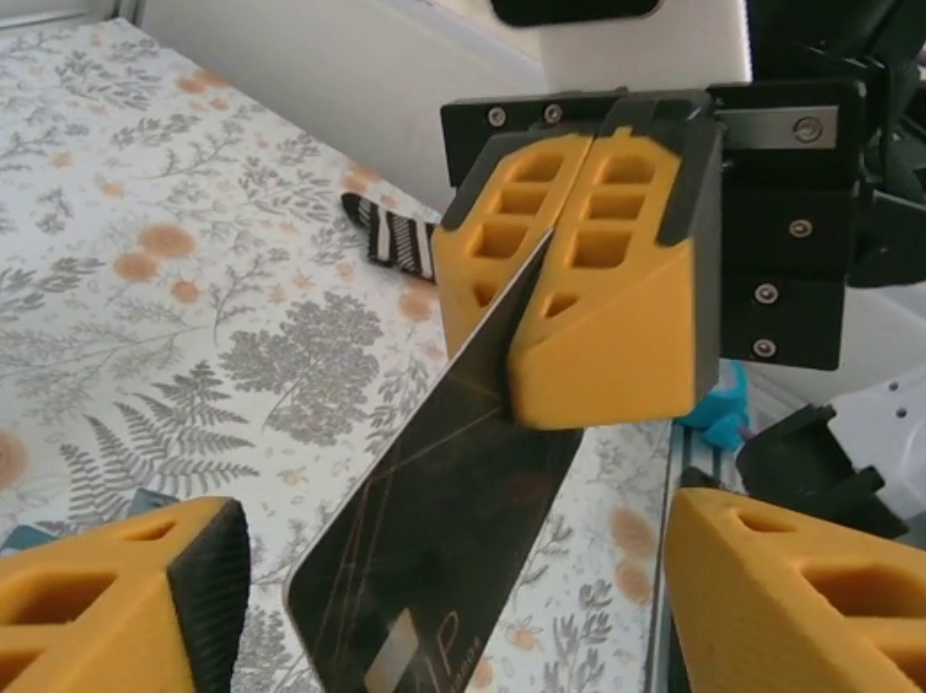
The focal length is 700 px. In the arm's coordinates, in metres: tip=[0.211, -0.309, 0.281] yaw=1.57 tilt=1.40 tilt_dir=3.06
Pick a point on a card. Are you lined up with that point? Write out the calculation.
Card: pixel (398, 596)
Where the gripper would land if it went straight down: (416, 579)
Gap right in the image ≈ -0.002 m
Gap up in the image ≈ -0.002 m
Image right, in the arm's axes = (cos(yaw), sin(yaw)) = (cos(1.57), sin(1.57)) = (0.001, 1.000)
Image up, in the arm's axes = (-sin(yaw), cos(yaw)) = (-1.000, 0.001)
Move = gap right * image right + gap up * image up = -0.002 * (0.001, 1.000) + (-0.002) * (-1.000, 0.001) = (0.002, -0.002) m
Target = tip + move = (0.211, -0.309) + (0.002, -0.002) = (0.213, -0.311) m
Distance to move = sqrt(0.002^2 + (-0.002)^2) = 0.003 m
Lined up (within 0.02 m)? 0.003 < 0.02, so yes
